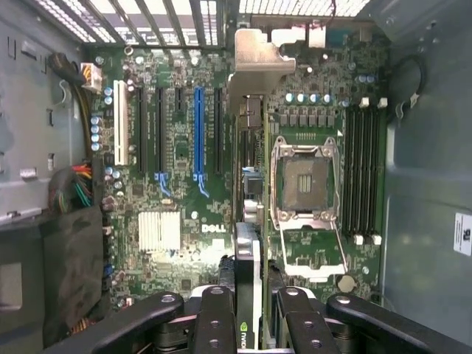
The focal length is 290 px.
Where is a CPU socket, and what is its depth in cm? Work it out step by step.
Location: (307, 202)
Edge pixels: (304, 145), (304, 225)
Size in the image = 225 - 145 = 80 px
Physical size ≈ 8.6 cm
Distance = focal length · physical size / size in the image = 290 · 8.6 / 80 = 31.2 cm
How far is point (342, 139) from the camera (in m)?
0.32
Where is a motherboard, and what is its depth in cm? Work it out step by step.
Location: (167, 139)
Edge pixels: (106, 174), (383, 164)
Size in the image = √((383 - 106)² + (174 - 164)²) = 277 px
Physical size ≈ 30.2 cm
Distance = focal length · physical size / size in the image = 290 · 30.2 / 277 = 31.6 cm
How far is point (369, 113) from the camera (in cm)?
31.5
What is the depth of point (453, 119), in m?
0.23
